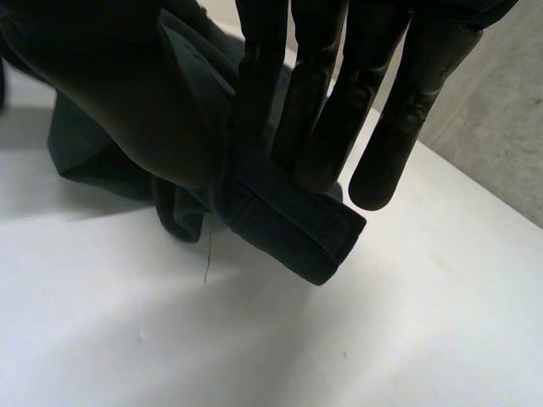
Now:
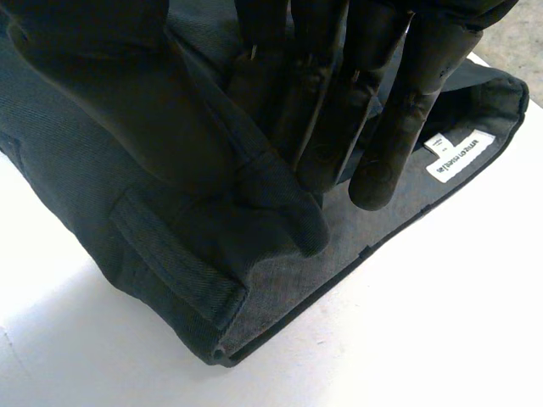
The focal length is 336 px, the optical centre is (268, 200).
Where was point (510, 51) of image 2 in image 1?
[526, 192]
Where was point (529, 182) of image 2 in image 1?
out of view
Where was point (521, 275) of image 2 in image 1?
out of view
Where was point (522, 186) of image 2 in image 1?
out of view
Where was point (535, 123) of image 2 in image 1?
out of view
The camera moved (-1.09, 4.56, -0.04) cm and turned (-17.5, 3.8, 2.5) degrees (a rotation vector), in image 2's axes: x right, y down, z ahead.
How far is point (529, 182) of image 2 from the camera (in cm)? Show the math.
Match in image 1: out of view, so can't triangulate
Estimated depth ≈ 32.1 cm
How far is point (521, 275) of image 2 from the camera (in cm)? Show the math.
Match in image 1: out of view, so can't triangulate
Estimated depth ≈ 23.8 cm
